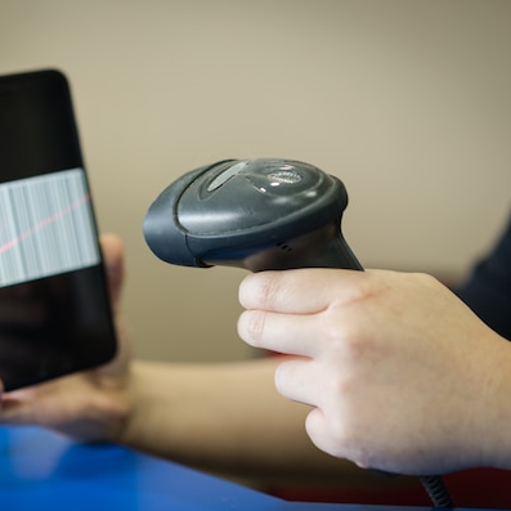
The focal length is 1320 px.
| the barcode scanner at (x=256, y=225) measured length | 7 in. |
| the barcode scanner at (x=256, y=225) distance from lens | 22 in. |
